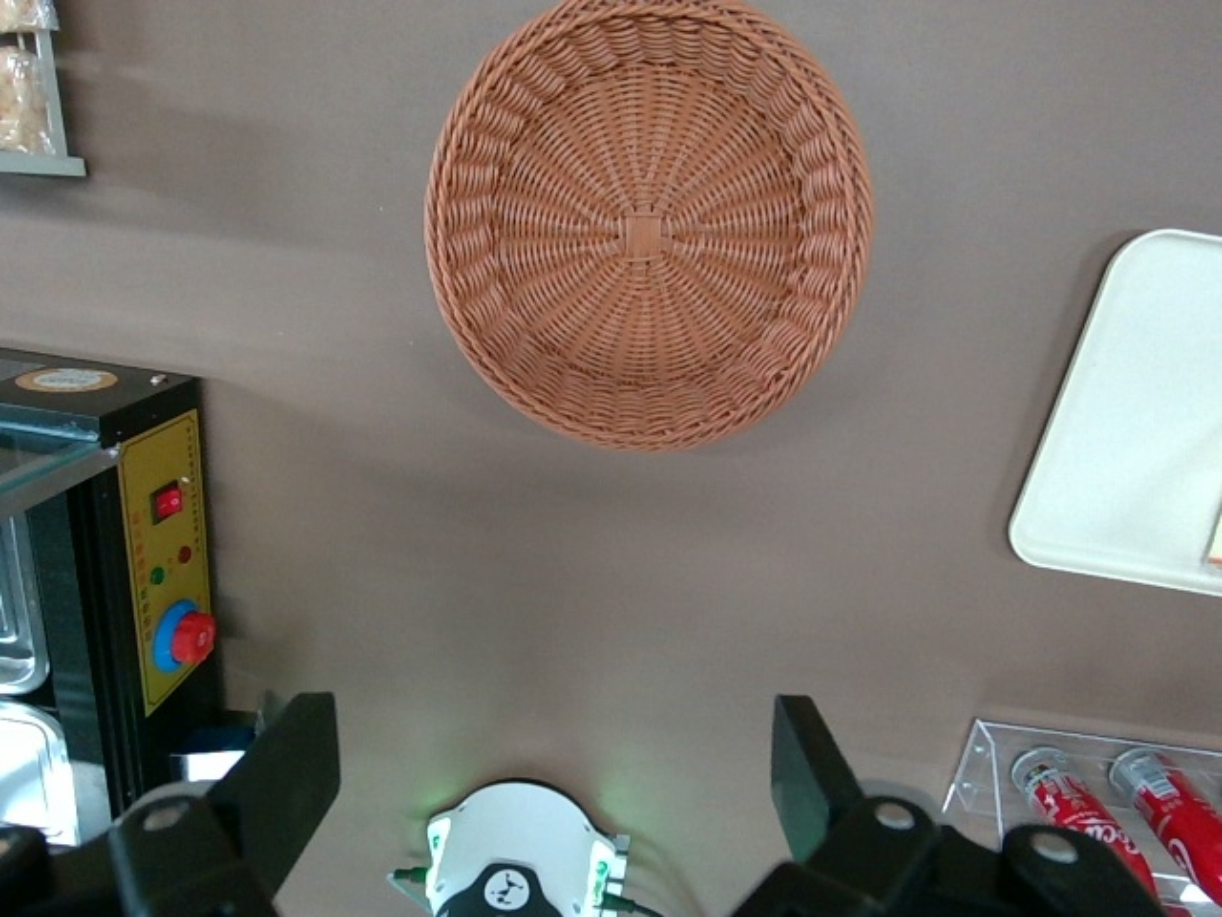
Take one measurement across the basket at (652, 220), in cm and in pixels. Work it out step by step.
Real size ≈ 29.1 cm
Edges: (426, 225), (871, 225)
Size in pixels = 871 − 426 = 445 px
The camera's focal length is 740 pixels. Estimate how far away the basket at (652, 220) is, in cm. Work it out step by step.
Depth = focal length × real size ÷ size in pixels = 740 × 29.1 ÷ 445 = 48.4 cm
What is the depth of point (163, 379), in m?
0.569
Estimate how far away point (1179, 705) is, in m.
0.647
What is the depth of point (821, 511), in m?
0.606
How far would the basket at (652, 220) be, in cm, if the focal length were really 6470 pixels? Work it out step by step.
Depth = focal length × real size ÷ size in pixels = 6470 × 29.1 ÷ 445 = 423.1 cm
